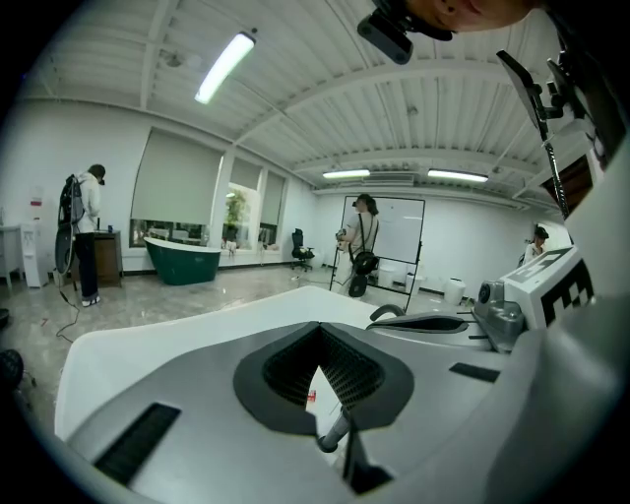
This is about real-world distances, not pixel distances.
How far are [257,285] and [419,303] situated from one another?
3.08 meters

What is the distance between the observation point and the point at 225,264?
9.596 ft

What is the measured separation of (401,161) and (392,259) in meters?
2.25

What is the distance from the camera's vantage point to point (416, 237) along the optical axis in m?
1.79

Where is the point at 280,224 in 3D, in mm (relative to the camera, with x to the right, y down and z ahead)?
(-1050, -683, 4100)

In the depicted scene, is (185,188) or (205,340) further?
(185,188)

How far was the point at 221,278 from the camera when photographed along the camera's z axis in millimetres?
2438

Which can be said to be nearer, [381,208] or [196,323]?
[196,323]

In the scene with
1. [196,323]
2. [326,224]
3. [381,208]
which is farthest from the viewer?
[326,224]

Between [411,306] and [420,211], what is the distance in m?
1.69

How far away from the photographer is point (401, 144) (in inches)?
84.50

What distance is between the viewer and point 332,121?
1970 millimetres

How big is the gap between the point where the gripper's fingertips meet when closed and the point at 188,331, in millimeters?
706

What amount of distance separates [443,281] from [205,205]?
565.1 cm

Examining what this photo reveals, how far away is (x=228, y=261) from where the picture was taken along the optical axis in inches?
117.11

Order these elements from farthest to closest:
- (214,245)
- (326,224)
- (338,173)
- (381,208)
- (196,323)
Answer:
(326,224)
(338,173)
(214,245)
(381,208)
(196,323)

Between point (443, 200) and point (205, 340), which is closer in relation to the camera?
point (205, 340)

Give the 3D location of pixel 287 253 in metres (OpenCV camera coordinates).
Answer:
(-0.884, 0.133, 4.424)

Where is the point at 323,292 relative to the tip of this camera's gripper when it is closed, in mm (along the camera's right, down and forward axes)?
(41, 303, 1070)

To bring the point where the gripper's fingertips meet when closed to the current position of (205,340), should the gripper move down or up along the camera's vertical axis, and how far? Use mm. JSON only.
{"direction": "down", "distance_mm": 354}

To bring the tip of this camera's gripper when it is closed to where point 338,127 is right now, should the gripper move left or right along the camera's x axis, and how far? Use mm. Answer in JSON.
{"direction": "right", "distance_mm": 343}

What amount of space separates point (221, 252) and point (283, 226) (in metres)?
1.83

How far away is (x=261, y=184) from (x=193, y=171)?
1.56m

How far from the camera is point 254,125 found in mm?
2002

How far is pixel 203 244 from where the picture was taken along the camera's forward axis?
8.618 feet

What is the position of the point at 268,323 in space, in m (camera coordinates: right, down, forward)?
(-0.288, 0.438, 0.799)

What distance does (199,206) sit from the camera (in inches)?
94.66
